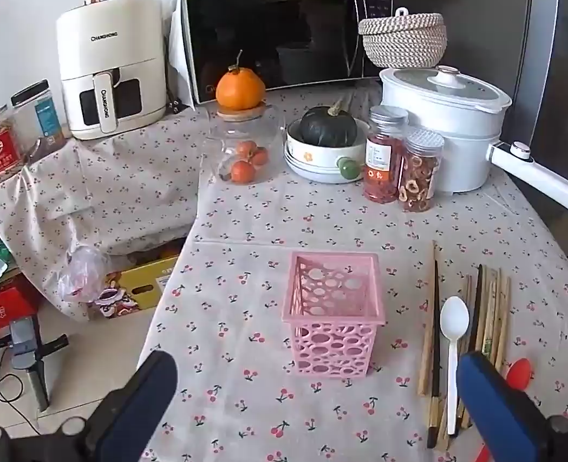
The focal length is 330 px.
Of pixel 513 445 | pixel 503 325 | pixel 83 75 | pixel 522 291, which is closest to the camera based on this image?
pixel 513 445

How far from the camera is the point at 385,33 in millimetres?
493

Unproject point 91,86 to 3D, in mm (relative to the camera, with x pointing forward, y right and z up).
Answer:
(524, -375, 284)

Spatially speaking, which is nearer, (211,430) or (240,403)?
(211,430)

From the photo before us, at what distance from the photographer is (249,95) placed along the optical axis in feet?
1.633

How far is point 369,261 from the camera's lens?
284 millimetres

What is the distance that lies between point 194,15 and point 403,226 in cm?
50.7

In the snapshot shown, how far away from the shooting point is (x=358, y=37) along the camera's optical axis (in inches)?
24.76

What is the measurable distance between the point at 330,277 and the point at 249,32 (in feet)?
1.643

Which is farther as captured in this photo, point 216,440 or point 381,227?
point 381,227

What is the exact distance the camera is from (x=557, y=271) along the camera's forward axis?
362 millimetres

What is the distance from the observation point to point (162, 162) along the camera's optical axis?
666mm

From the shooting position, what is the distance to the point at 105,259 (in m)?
0.628

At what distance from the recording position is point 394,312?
0.349 m

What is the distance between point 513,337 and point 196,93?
0.638 metres

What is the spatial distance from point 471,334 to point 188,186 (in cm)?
61.4

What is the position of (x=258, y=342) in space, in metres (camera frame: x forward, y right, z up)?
(0.334, -0.029, -0.116)

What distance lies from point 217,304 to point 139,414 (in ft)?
0.994

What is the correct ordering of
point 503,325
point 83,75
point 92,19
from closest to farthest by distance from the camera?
point 503,325 < point 92,19 < point 83,75

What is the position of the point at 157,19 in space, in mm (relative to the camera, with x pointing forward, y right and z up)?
(548, -267, 435)

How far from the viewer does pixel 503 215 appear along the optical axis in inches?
18.54

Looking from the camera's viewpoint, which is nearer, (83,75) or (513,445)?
(513,445)

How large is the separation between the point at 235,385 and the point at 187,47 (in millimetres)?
549
